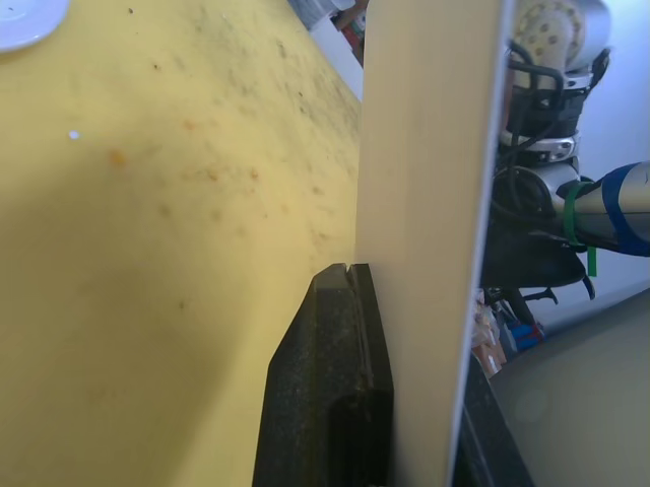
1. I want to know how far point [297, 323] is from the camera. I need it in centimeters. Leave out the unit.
7.1
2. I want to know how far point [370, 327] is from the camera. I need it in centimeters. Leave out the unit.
6.7
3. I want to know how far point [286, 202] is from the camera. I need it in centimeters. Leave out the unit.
22.8
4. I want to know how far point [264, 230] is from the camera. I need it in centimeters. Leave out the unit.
19.8
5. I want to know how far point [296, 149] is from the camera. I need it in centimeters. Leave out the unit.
26.9
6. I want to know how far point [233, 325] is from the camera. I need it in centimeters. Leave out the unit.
15.2
